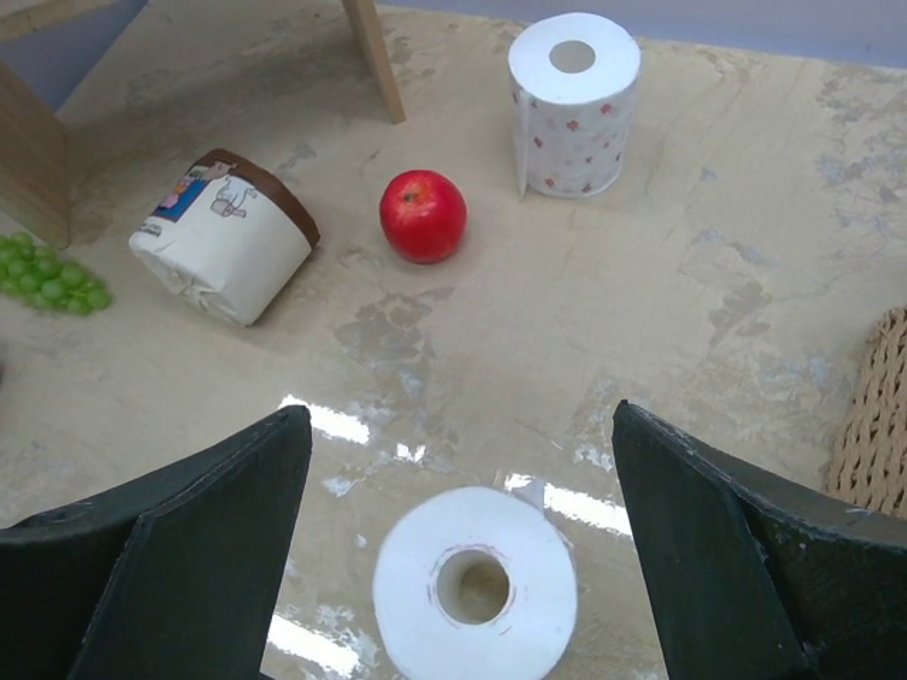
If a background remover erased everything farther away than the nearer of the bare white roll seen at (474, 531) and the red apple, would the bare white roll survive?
Yes.

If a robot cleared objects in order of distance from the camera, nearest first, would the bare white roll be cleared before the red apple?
Yes.

